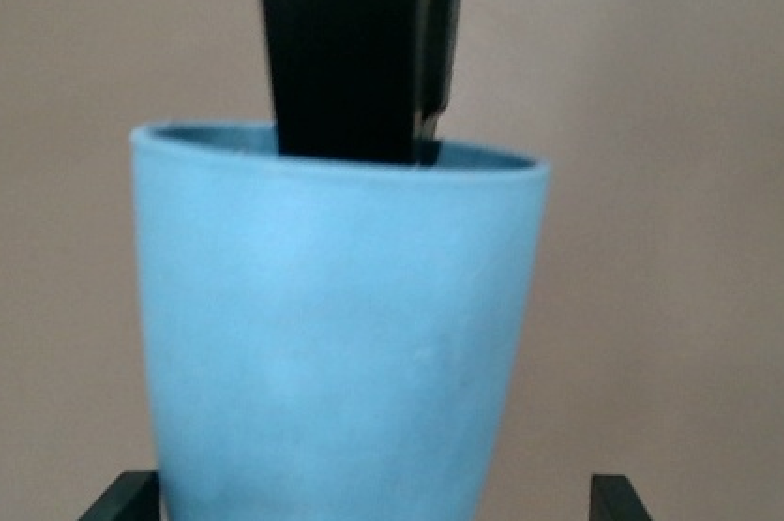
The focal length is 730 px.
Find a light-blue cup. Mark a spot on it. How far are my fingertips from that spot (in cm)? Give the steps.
Where the fingertips would meet: pixel (374, 516), depth ≈ 16.4 cm
Light-blue cup: pixel (332, 304), depth ≈ 12.0 cm
Forward = object depth − fingertip depth = 12.0 − 16.4 = -4.4 cm
Right of the fingertips ≈ -0.4 cm
Down from the fingertips ≈ -5.2 cm
Straight-line distance = √(forward² + right² + down²) = √((-4.4)² + (-0.4)² + (-5.2)²) = 6.8 cm
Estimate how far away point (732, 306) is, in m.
0.638
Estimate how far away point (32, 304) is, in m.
0.609
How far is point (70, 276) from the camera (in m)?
0.616
